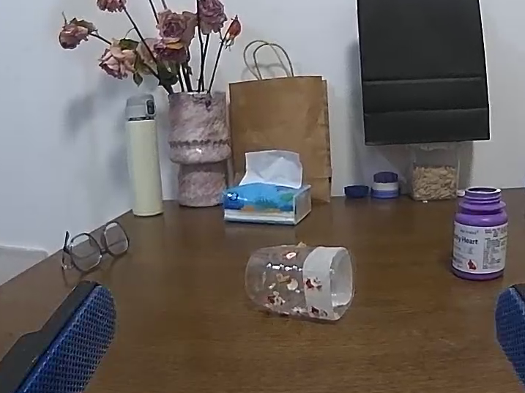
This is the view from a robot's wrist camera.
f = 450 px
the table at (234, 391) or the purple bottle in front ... table
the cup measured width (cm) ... 7.1
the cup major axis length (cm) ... 10.8
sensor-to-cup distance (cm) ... 39.6
